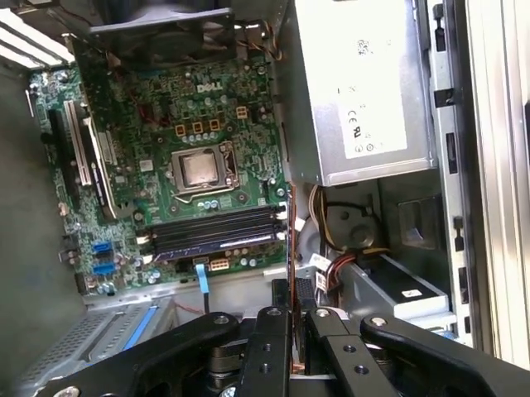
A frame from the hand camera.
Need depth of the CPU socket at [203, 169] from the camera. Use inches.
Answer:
Somewhere near 13.8 inches.
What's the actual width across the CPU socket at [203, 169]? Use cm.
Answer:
Just about 4.7 centimetres.
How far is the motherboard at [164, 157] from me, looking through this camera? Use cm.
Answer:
Around 35.1 centimetres.
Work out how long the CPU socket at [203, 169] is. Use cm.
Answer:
Somewhere around 6.8 centimetres.
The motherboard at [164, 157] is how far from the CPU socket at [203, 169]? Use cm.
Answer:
approx 4.4 centimetres
